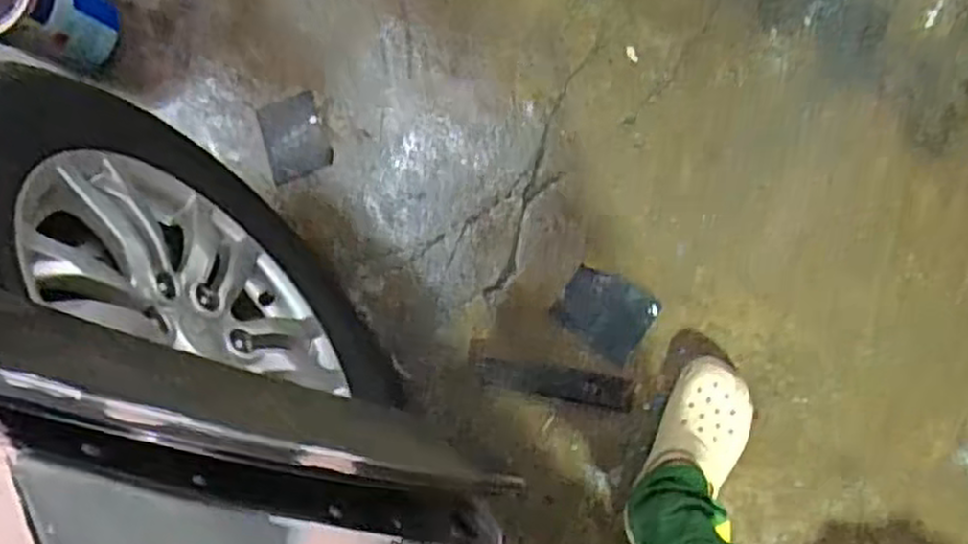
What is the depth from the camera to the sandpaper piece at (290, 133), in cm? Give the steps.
Edges: (280, 100), (306, 176)
Real size across the view ≈ 13.7 cm
Size in pixels = sqrt((306 - 280)^2 + (176 - 100)^2) = 80 px
Focal length ≈ 760 px
Depth = focal length * real size / size in pixels = 760 * 13.7 / 80 = 130.2 cm
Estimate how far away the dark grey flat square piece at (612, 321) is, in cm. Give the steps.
Edges: (566, 284), (644, 337)
Real size across the view ≈ 14.3 cm
Size in pixels = sqrt((644 - 566)^2 + (337 - 284)^2) = 94 px
Depth = focal length * real size / size in pixels = 760 * 14.3 / 94 = 115.6 cm
